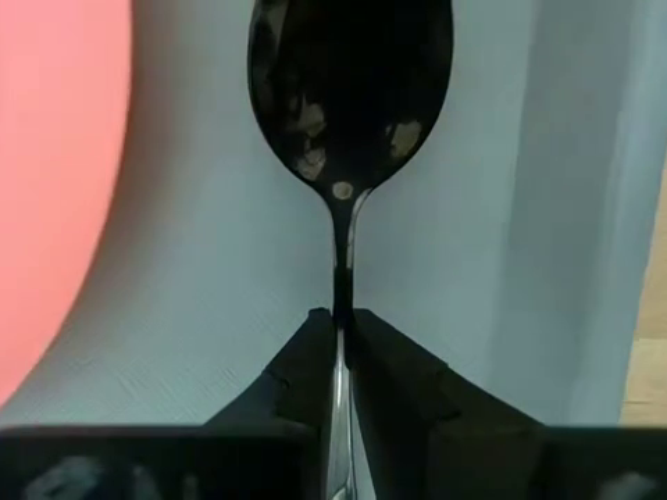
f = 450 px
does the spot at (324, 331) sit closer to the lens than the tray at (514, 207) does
Yes

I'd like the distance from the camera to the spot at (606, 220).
110 millimeters

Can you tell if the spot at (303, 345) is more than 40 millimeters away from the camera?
Yes

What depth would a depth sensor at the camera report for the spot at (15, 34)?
97 millimeters

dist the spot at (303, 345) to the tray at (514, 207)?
63 millimeters

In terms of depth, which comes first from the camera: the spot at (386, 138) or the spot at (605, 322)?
The spot at (386, 138)

